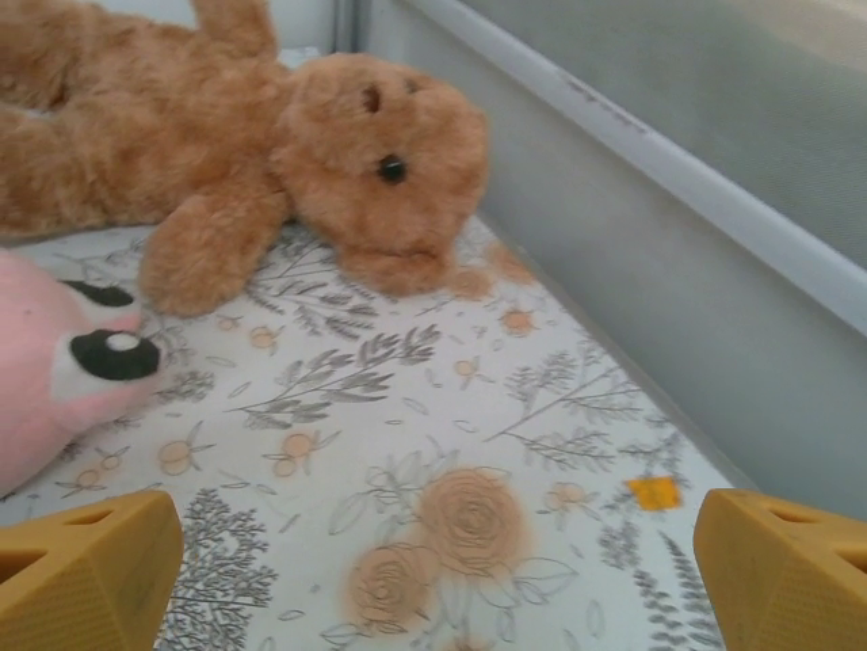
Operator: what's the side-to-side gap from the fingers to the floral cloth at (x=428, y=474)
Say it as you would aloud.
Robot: Three millimetres to the left
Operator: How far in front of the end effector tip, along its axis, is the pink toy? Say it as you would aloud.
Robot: Seventy-three millimetres
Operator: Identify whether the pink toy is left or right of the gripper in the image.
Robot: Left
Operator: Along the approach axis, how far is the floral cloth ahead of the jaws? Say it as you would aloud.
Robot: One hundred five millimetres
